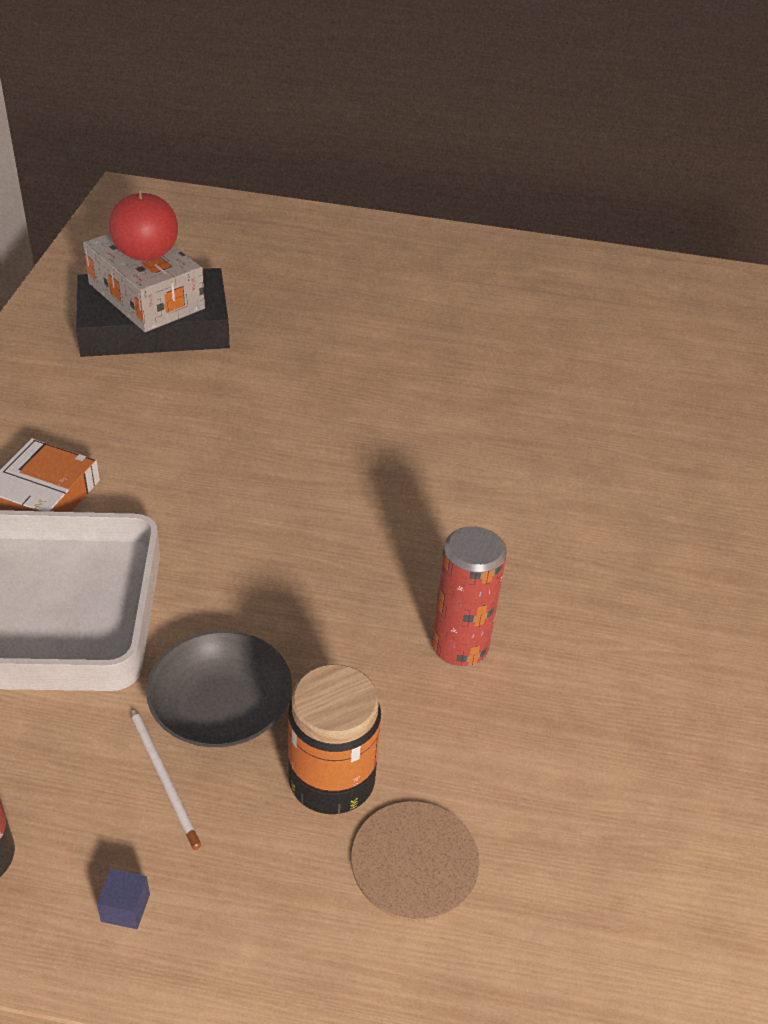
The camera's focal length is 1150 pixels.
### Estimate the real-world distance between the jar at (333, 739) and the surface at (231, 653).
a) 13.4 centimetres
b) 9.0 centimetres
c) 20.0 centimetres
c)

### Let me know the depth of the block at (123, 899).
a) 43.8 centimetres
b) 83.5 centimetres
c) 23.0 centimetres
b)

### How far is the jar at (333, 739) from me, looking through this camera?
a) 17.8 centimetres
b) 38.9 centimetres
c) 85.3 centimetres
c)

